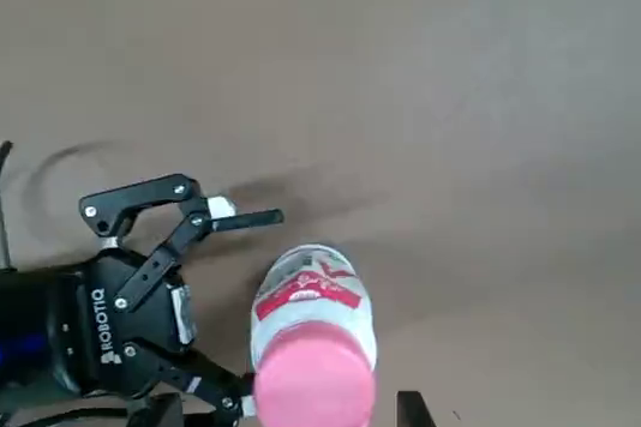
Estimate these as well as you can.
Prompt: Gripper needs to face the glossy pink plastic screw cap seen at x=317, y=389. What's the shift across and up/down (cm)? Format: JSON Use signs: + is right and up.
Response: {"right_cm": 0.8, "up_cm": 1.0}

